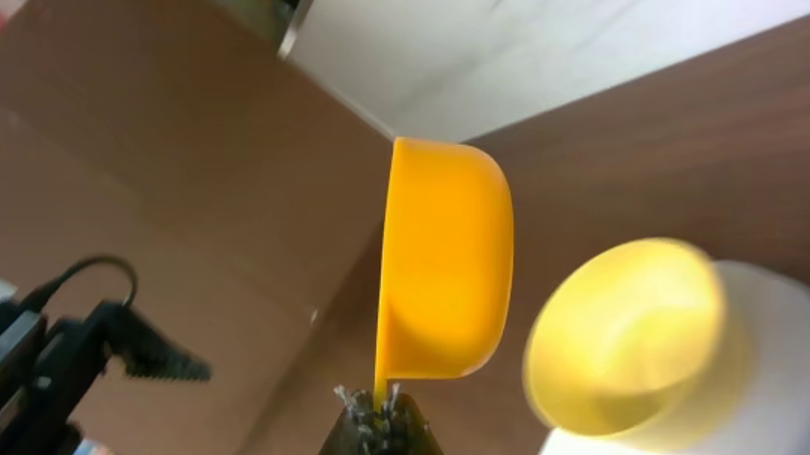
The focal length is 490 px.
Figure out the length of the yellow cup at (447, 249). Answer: Around 5.1 centimeters.
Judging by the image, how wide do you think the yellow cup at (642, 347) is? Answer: Around 11.3 centimeters.
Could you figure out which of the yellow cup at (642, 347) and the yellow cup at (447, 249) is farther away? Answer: The yellow cup at (642, 347).
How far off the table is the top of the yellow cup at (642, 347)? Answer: Around 8.8 centimeters.
